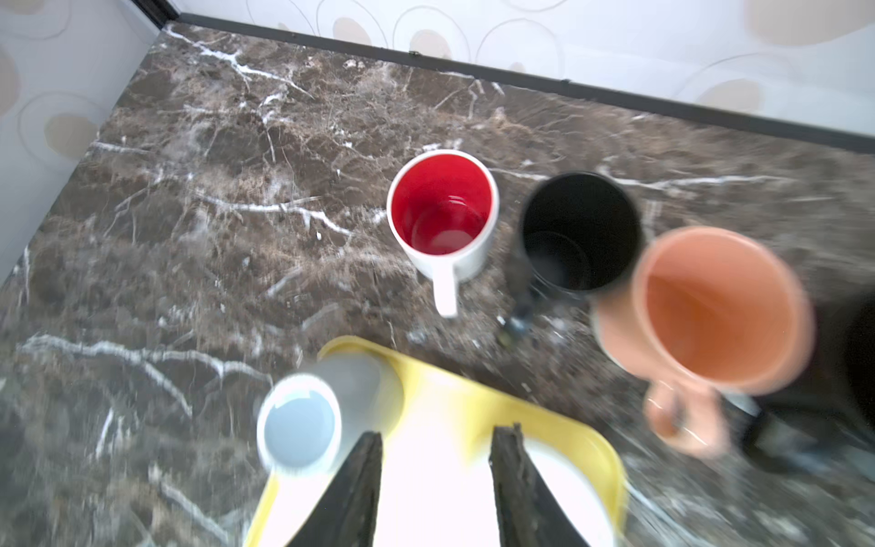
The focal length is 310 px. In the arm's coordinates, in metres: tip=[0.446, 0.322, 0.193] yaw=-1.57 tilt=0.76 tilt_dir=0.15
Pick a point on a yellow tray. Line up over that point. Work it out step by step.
Yellow tray: pixel (439, 437)
Spot straight below the gripper: (463, 393)
Offset right in the picture ~ -0.022 m
Offset up in the picture ~ -0.033 m
Picture right, in the arm's axes = (cos(yaw), sin(yaw)) = (cos(-1.57), sin(-1.57)) = (0.001, -1.000)
Picture up, in the arm's axes = (-sin(yaw), cos(yaw)) = (1.000, 0.001)
Move = offset right * picture right + offset up * picture up = -0.022 * (0.001, -1.000) + (-0.033) * (1.000, 0.001) = (-0.033, 0.022) m
Target = tip + move = (0.446, 0.322) + (-0.033, 0.022) = (0.413, 0.344) m
Length of the move = sqrt((-0.033)**2 + 0.022**2) = 0.040 m
Lined up before the move (within 0.02 m)? 0.040 >= 0.02, so no
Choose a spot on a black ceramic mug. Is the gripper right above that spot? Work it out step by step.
Black ceramic mug: pixel (575, 249)
Spot straight below the gripper: (463, 393)
Offset right in the picture ~ 0.107 m
Offset up in the picture ~ 0.117 m
Picture right, in the arm's axes = (cos(yaw), sin(yaw)) = (cos(-1.57), sin(-1.57)) = (0.001, -1.000)
Picture up, in the arm's axes = (-sin(yaw), cos(yaw)) = (1.000, 0.001)
Move = offset right * picture right + offset up * picture up = 0.107 * (0.001, -1.000) + 0.117 * (1.000, 0.001) = (0.117, -0.107) m
Target = tip + move = (0.446, 0.322) + (0.117, -0.107) = (0.563, 0.215) m
Length of the move = sqrt(0.117**2 + (-0.107)**2) = 0.159 m
Lined up (within 0.02 m)? 0.159 >= 0.02, so no
